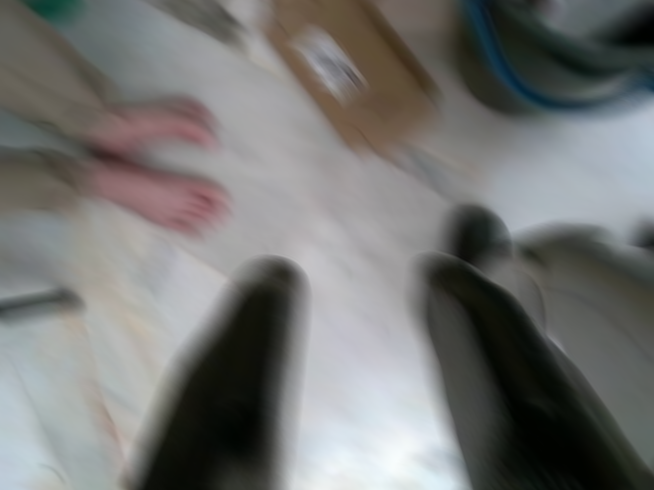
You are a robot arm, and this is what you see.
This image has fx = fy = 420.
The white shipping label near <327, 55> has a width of 5.0 cm.
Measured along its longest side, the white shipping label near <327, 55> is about 9.5 cm.
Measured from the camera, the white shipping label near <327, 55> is 60.7 cm away.
